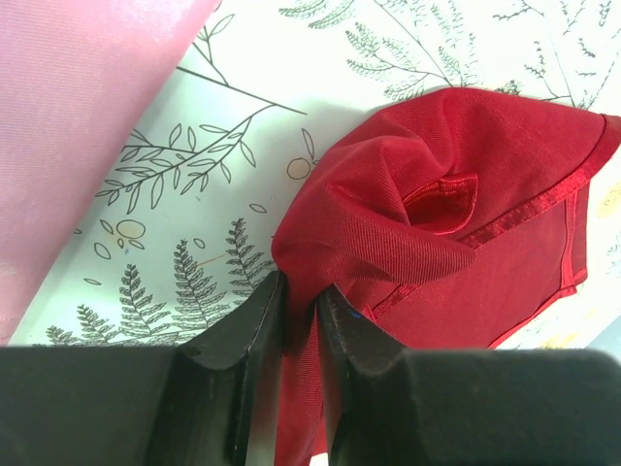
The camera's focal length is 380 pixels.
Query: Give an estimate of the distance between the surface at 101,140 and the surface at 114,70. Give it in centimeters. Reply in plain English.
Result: It's about 1.7cm.
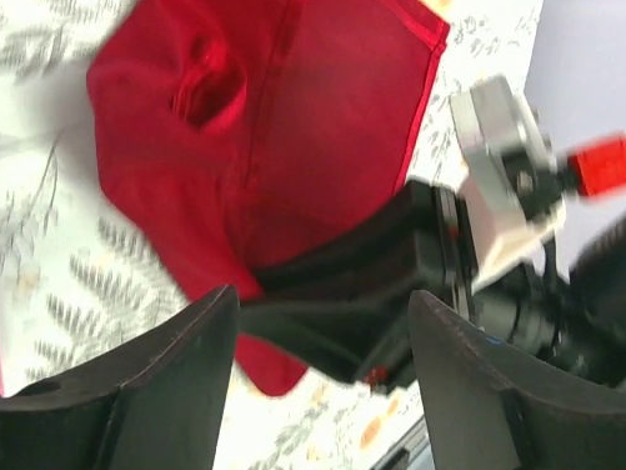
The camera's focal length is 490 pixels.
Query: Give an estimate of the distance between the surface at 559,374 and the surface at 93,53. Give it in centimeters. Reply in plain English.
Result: It's about 18.7cm.
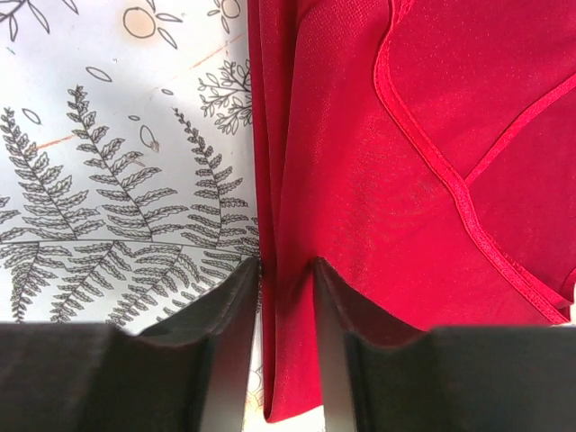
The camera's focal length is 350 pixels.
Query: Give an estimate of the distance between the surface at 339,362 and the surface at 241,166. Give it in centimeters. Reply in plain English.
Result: It's about 8.4cm.
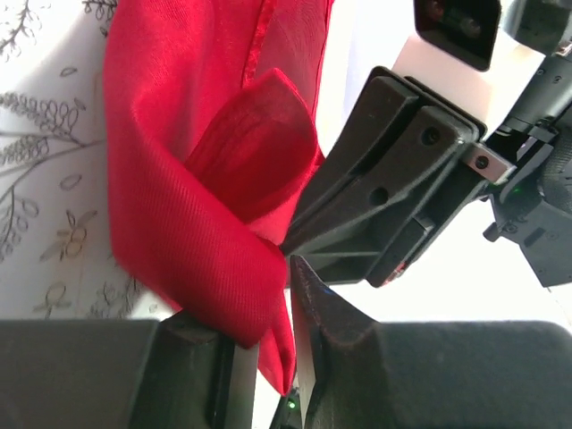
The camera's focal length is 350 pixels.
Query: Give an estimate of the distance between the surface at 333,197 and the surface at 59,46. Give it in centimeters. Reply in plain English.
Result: It's about 12.1cm.
